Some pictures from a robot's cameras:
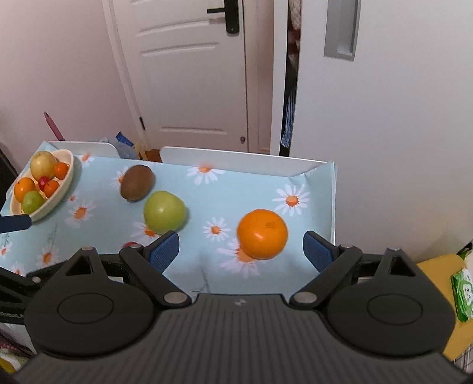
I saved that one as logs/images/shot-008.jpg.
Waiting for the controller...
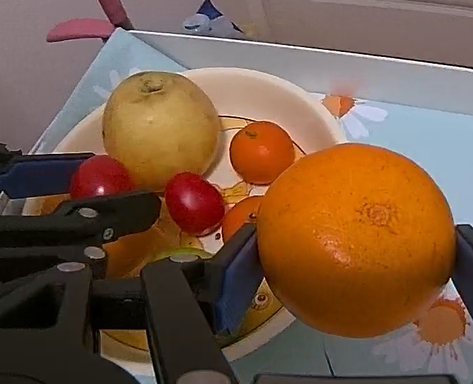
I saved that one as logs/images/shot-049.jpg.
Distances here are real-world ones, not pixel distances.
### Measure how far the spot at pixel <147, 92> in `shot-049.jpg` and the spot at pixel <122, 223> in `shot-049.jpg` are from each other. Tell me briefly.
~4.5 inches

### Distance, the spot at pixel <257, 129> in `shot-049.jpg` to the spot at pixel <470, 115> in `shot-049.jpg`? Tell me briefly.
Somewhere around 5.3 inches.

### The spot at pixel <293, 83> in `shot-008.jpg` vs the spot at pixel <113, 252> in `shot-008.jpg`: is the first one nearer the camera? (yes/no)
No

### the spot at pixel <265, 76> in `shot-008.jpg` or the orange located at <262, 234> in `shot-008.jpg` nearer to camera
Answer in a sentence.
The orange located at <262, 234> in `shot-008.jpg` is closer to the camera.

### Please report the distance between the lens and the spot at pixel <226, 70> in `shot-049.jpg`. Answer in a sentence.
I'd say 13.0 inches.

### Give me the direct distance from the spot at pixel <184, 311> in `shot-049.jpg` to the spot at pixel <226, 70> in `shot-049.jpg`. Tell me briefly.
About 10.4 inches apart.

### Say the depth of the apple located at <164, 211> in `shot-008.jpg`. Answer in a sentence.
The camera is 10.1 inches from the apple located at <164, 211> in `shot-008.jpg`.

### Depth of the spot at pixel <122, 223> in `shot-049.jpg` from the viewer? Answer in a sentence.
The depth is 7.7 inches.

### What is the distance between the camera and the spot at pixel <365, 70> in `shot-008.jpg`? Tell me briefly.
Estimated at 9.9 inches.

